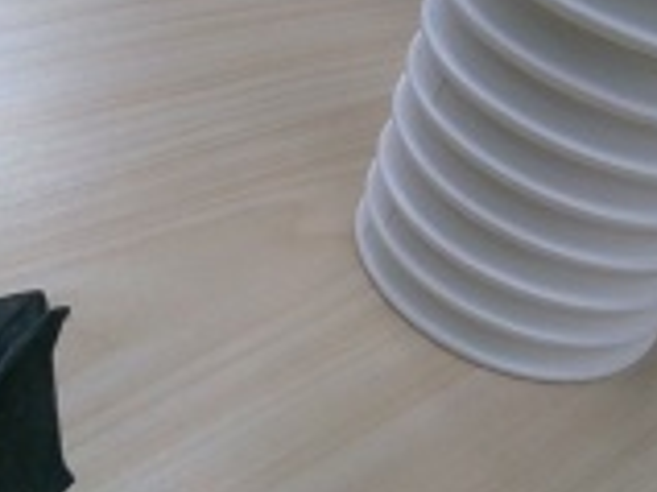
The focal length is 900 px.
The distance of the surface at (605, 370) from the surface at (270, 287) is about 0.087 m.
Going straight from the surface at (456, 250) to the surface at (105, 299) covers 0.083 m.
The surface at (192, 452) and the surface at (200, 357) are 0.026 m apart.
